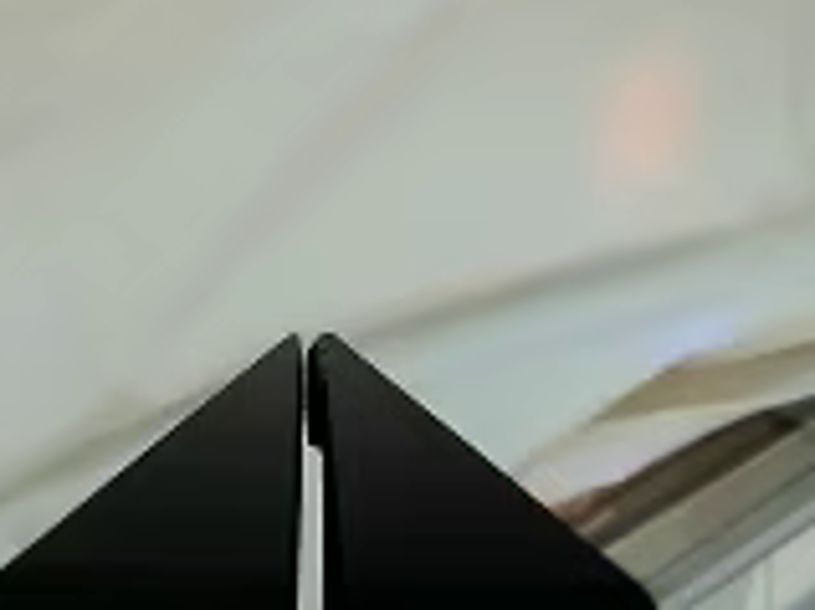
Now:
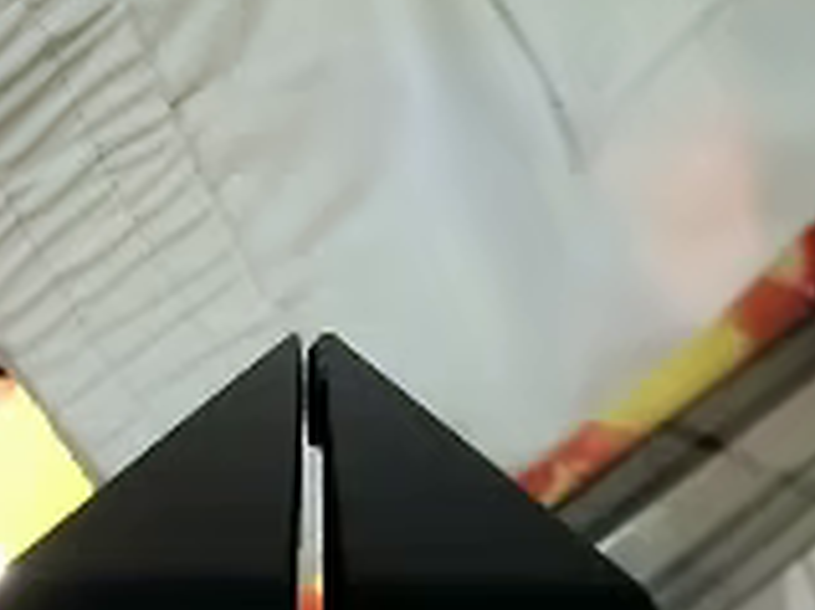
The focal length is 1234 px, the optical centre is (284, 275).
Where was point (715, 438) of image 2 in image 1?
[716, 472]
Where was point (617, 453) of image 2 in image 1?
[659, 470]
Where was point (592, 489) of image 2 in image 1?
[638, 492]
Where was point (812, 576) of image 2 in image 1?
[753, 587]
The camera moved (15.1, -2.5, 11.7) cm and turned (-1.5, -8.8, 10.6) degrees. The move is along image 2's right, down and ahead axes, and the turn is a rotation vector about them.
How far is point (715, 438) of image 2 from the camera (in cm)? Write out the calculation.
Same point in image 1: (716, 472)
Lens distortion: small
Corrected for the turn = (716, 472) rotated by (1.5, 8.8, -10.6) degrees = (969, 345)
Parallax in x = 969 - 715 = 254 px
Pixels from centre = 969 - 284 = 685 px
Depth = (focal length * move right - pixels from centre * move ahead) / parallax = (1234 * 15.1 - 685 * 11.7) / 254 = (18633.4 - 8014.5) / 254 = 10618.9 / 254 = 41.8 cm
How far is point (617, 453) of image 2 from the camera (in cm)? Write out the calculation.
Same point in image 1: (659, 470)
Lens distortion: small
Corrected for the turn = (659, 470) rotated by (1.5, 8.8, -10.6) degrees = (905, 354)
Parallax in x = 905 - 617 = 288 px
Pixels from centre = 905 - 284 = 621 px
Depth = (focal length * move right - pixels from centre * move ahead) / parallax = (1234 * 15.1 - 621 * 11.7) / 288 = (18633.4 - 7265.7) / 288 = 11367.7 / 288 = 39.5 cm
